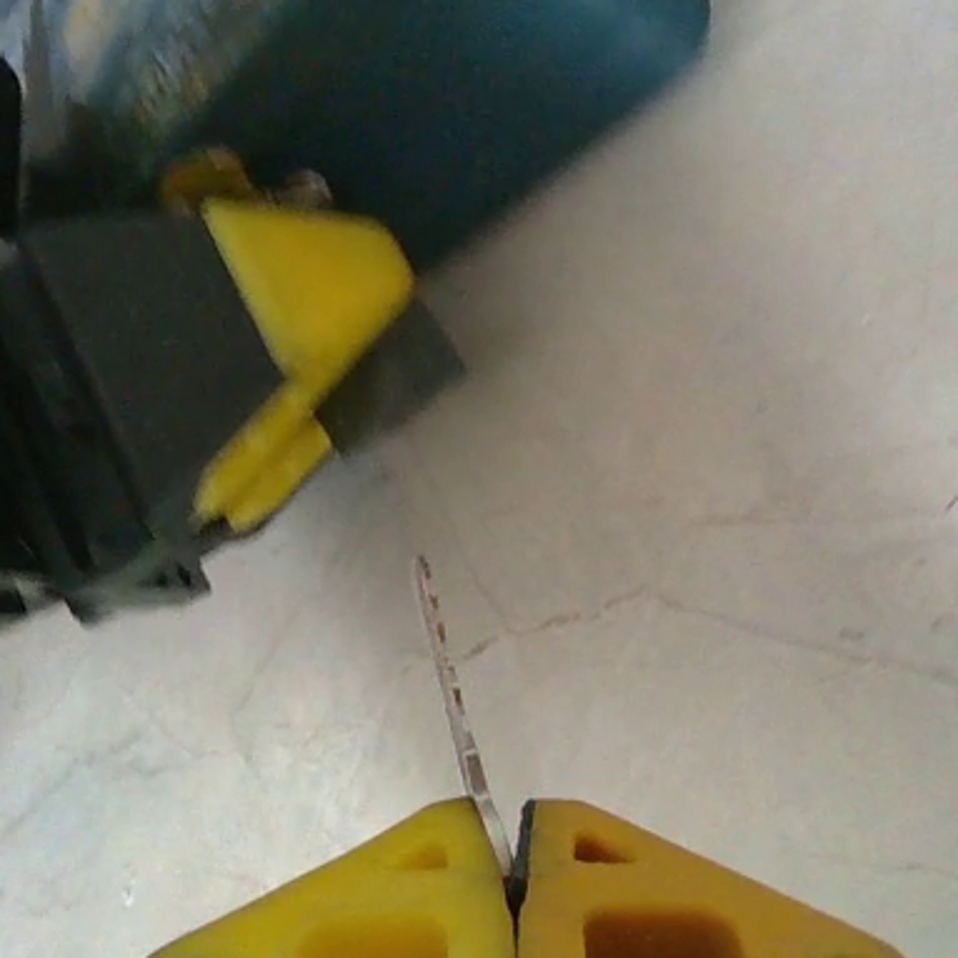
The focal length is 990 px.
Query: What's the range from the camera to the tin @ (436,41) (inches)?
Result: around 7.0 in
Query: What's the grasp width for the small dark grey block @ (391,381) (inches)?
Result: around 0.6 in
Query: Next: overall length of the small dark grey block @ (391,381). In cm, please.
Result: around 3.1 cm
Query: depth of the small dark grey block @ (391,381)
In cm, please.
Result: around 19.9 cm
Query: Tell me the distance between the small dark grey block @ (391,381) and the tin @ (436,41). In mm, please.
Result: around 64 mm
